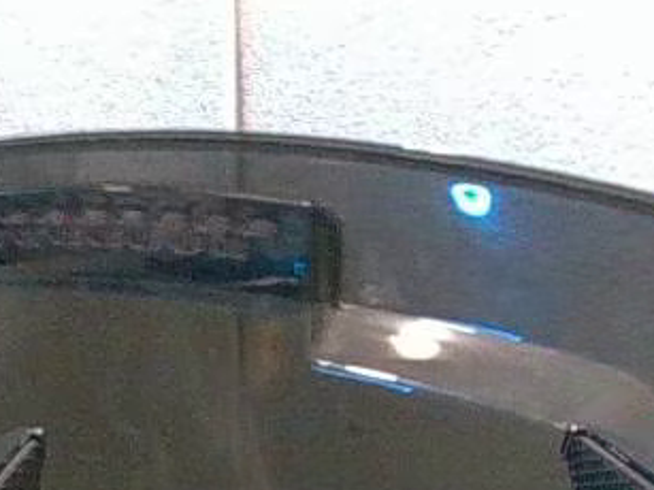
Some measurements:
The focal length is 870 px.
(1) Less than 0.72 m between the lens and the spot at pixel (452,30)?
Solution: yes
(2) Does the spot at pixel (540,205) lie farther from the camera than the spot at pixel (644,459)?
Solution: yes
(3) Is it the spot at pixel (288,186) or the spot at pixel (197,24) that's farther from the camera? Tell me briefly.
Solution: The spot at pixel (197,24), I'd say.
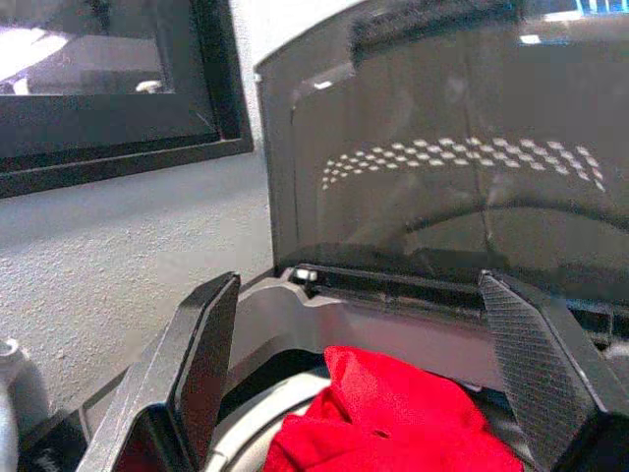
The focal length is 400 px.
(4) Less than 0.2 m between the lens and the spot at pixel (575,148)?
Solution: no
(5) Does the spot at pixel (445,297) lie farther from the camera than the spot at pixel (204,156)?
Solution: no
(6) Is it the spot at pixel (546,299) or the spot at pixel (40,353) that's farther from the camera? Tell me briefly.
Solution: The spot at pixel (40,353), I'd say.
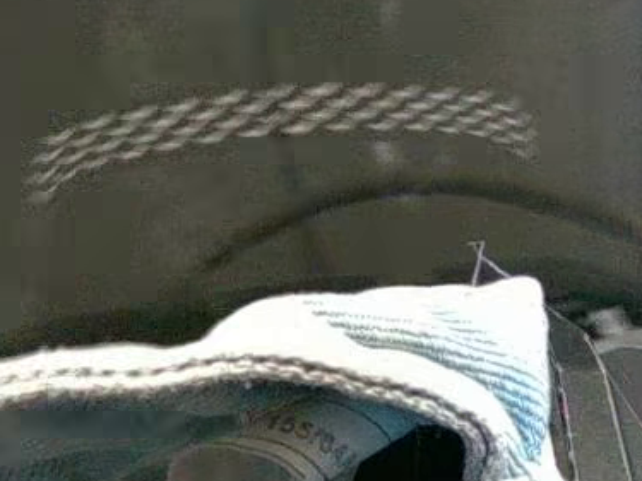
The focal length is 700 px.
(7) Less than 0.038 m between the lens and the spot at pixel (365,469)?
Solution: no
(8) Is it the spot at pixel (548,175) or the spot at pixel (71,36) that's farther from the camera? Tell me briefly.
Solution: The spot at pixel (548,175), I'd say.
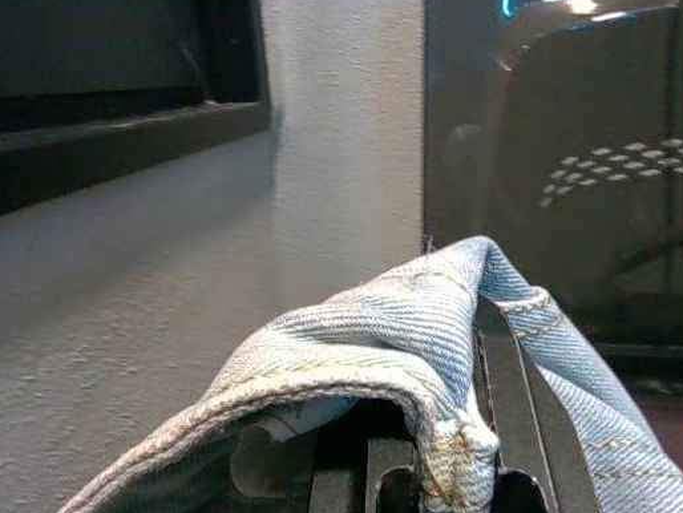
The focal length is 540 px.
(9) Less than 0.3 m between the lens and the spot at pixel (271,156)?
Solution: no
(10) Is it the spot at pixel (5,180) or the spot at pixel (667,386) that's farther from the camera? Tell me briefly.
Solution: The spot at pixel (667,386), I'd say.
